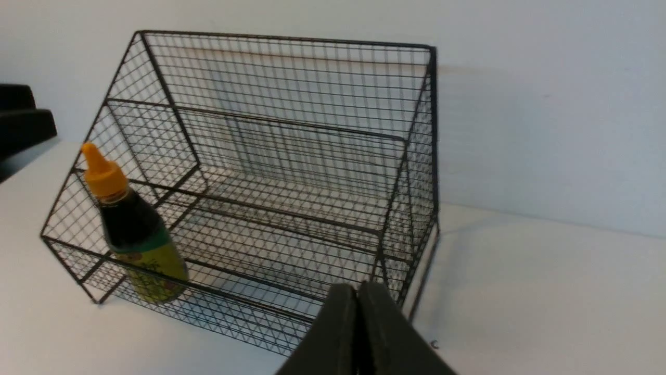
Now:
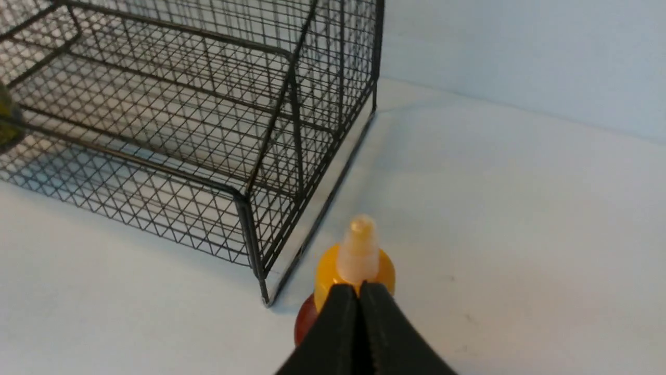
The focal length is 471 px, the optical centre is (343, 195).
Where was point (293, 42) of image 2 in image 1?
[368, 184]
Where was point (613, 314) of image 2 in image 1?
out of view
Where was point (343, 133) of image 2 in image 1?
[416, 261]
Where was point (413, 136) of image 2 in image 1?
[474, 253]
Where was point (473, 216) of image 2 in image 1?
[531, 320]
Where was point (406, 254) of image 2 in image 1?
[480, 358]
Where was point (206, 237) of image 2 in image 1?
hidden
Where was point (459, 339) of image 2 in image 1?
out of view
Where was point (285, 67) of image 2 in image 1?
[364, 204]
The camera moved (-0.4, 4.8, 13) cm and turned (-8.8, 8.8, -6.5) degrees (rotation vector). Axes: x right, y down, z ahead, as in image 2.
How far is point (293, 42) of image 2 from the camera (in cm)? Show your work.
Same point in image 1: (368, 184)
Lens distortion: small
With the camera's turn undone = (368, 184) rotated by (8.8, -8.8, 6.5) degrees = (301, 109)
Shift in y = 109 − 42 = 67 px
Pixels from centre = 109 − 195 = -86 px
Depth = (focal length × move down − pixels from centre × move ahead) ÷ shift = (471 × 4.8 − (-86) × 13) ÷ 67 = (2260.8 − (-1118)) ÷ 67 = 3378.8 ÷ 67 = 50.4 cm
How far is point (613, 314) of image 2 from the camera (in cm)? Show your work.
Same point in image 1: out of view, so can't triangulate
Depth ≈ 33.2 cm
